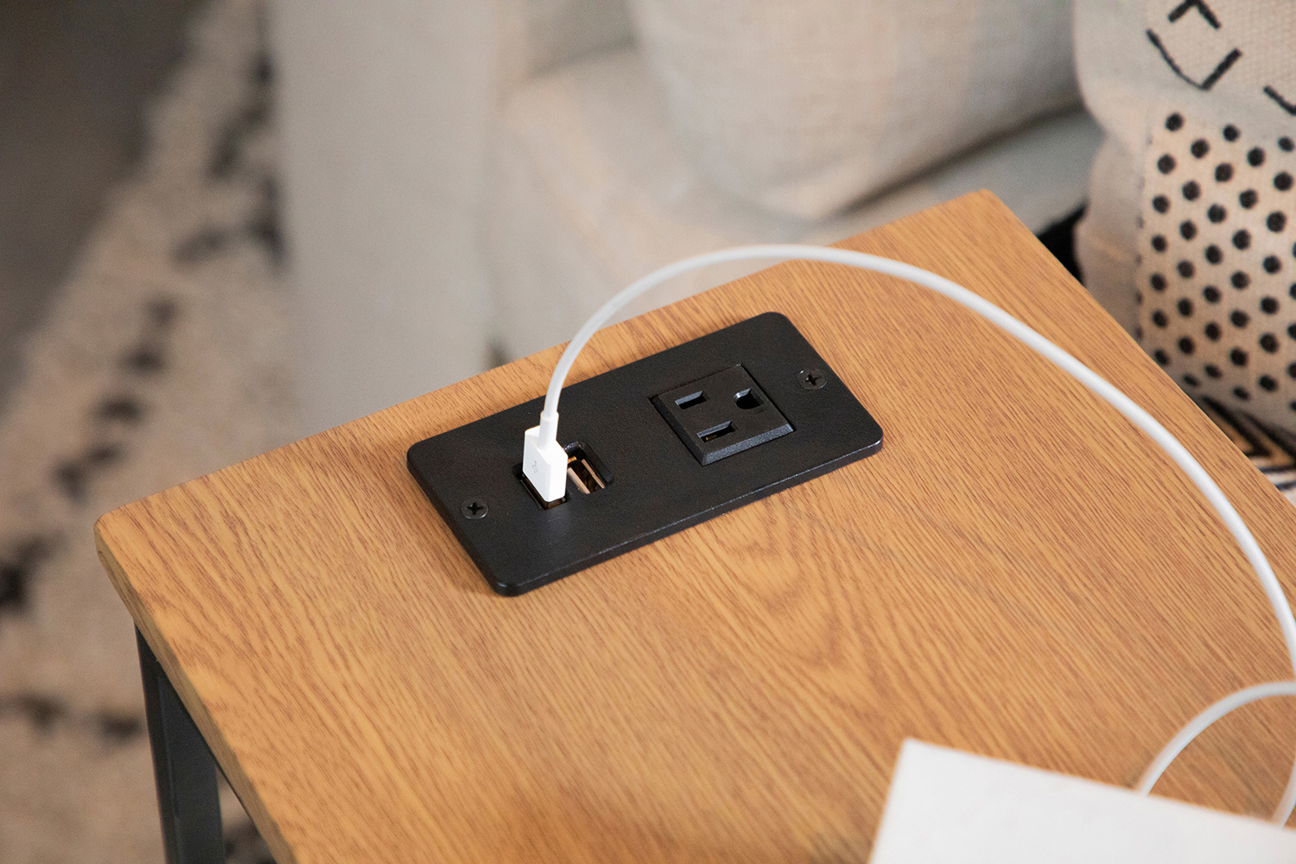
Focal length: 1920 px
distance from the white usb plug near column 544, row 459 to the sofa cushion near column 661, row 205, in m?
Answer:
~0.331 m
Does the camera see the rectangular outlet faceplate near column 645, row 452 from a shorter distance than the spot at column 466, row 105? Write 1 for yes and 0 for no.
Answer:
1
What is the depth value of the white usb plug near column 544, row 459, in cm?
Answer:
~56.6 cm
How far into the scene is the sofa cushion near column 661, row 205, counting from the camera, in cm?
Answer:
~87.5 cm
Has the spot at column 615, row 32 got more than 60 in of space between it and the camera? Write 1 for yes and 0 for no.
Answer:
0
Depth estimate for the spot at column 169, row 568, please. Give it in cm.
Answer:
~54.8 cm
